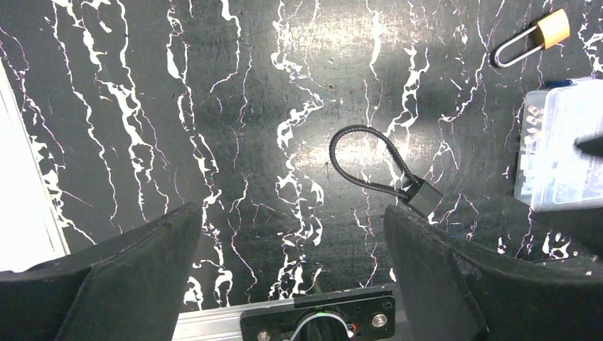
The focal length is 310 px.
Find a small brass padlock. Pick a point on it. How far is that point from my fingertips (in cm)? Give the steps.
Where the fingertips would meet: pixel (290, 210), depth ≈ 14.9 cm
Small brass padlock: pixel (549, 28), depth ≈ 30.2 cm
Ahead = object depth − fingertip depth = 30.2 − 14.9 = 15.3 cm
Right of the fingertips ≈ 25.4 cm
Down from the fingertips ≈ -16.2 cm
Straight-line distance = √(ahead² + right² + down²) = √(15.3² + 25.4² + (-16.2)²) = 33.8 cm
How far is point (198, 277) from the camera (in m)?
0.36
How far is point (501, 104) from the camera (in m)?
0.33
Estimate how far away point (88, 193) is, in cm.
31.8
